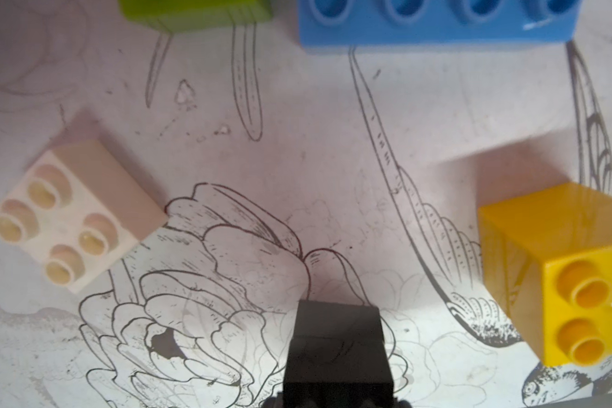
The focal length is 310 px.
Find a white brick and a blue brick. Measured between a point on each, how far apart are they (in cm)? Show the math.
White brick: pixel (72, 214), depth ≈ 8.8 cm
Blue brick: pixel (431, 8), depth ≈ 6.8 cm
Gap in the image plane ≈ 10.4 cm
Depth gap = 8.8 - 6.8 = 2.0 cm
Total distance = √(gap in the image plane² + depth gap²) = √(10.4² + 2.0²) = 10.6 cm
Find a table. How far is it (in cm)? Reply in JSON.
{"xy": [293, 161], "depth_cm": 10.2}
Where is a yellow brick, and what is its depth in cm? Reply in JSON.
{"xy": [581, 276], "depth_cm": 7.1}
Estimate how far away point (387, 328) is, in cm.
12.8
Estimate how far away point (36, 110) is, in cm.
9.6
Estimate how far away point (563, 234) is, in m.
0.08
